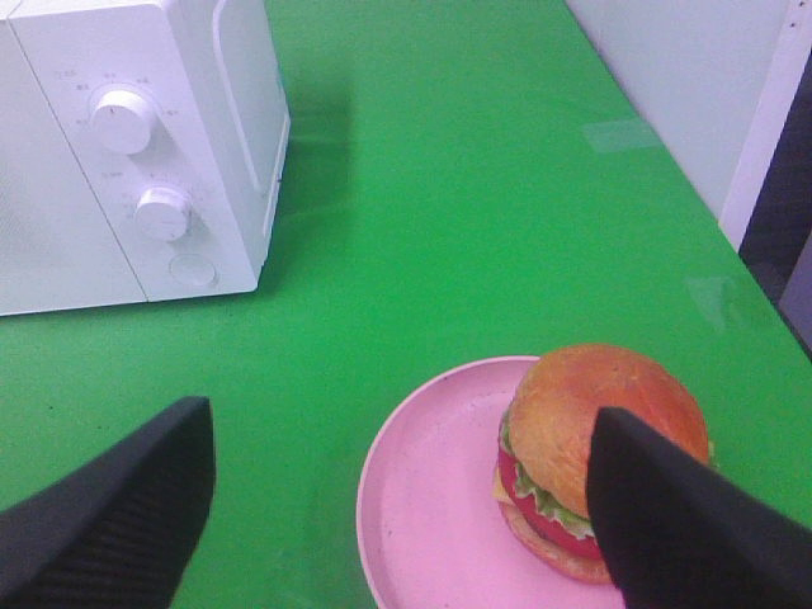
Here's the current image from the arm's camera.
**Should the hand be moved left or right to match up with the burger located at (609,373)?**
right

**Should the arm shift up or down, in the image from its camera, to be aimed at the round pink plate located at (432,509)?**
down

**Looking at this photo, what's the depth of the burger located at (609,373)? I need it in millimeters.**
331 mm

